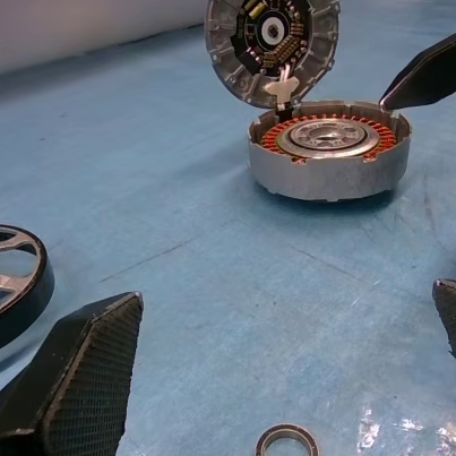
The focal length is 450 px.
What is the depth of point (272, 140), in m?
0.270
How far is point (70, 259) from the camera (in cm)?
23.6
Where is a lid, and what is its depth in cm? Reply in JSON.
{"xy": [270, 22], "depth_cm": 26.7}
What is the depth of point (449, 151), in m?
0.299
